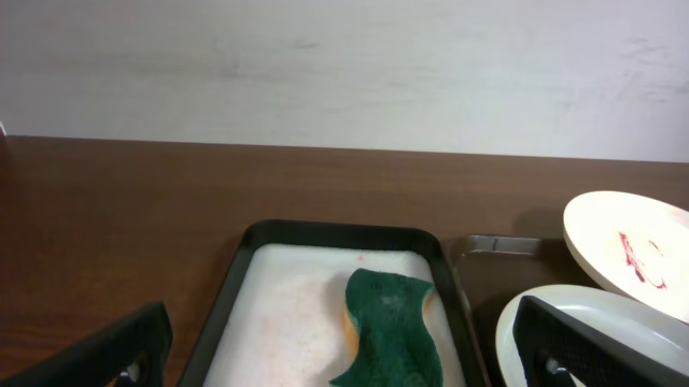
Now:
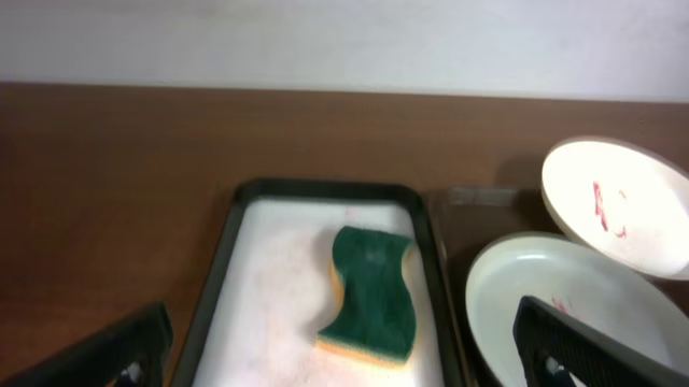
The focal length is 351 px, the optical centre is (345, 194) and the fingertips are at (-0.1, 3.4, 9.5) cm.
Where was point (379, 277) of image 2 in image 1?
[398, 323]
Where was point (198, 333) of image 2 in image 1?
[192, 382]
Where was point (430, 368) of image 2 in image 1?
out of view
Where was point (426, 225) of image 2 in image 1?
[446, 271]
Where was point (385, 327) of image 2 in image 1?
[407, 378]
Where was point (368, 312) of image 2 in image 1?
[387, 361]
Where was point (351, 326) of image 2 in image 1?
[368, 376]
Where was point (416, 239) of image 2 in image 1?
[435, 285]
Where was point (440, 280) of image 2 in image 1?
[466, 330]
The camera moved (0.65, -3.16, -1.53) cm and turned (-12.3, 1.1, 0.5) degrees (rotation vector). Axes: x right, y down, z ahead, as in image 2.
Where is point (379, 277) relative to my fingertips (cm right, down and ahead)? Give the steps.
In image 1: (398, 323)
Lens distortion: small
Corrected for the turn = (398, 323) rotated by (12.3, -1.1, -0.5) degrees = (389, 242)
Shift in y = 242 - 277 = -35 px
Pixels from centre = 242 - 194 = 48 px
Depth = (focal length * move down - pixels from centre * move ahead) / shift = (351 * (-3.16) - 48 * (-1.53)) / (-35) = (-1109.16 - (-73.44)) / (-35) = -1035.72 / (-35) = 29.6 cm
Right of the camera = (x - centre x) * depth / focal length = (379 - 345) * 29.6 / 351 = 2.9 cm
Down from the camera = (y - centre y) * depth / focal length = (277 - 194) * 29.6 / 351 = 7.0 cm
Offset = (right, down, depth) - fingertips = (2.9, 7.0, 29.6) - (-0.1, 3.4, 9.5) = (3.0, 3.6, 20.1) cm
Would closing now pinch that exact spot? no
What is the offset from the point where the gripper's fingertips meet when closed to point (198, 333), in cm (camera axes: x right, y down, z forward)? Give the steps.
In image 1: (192, 382)
Lens distortion: small
Corrected for the turn = (192, 382) rotated by (12.3, -1.1, -0.5) degrees = (198, 296)
Shift in y = 296 - 333 = -37 px
Pixels from centre = 296 - 194 = 102 px
Depth = (focal length * move down - pixels from centre * move ahead) / shift = (351 * (-3.16) - 102 * (-1.53)) / (-37) = (-1109.16 - (-156.06)) / (-37) = -953.1 / (-37) = 25.8 cm
Right of the camera ≈ -10.9 cm
Down from the camera ≈ 10.4 cm
Offset = (right, down, depth) - fingertips = (-10.9, 10.4, 25.8) - (-0.1, 3.4, 9.5) = (-10.8, 7.0, 16.3) cm
Would closing now pinch that exact spot? no
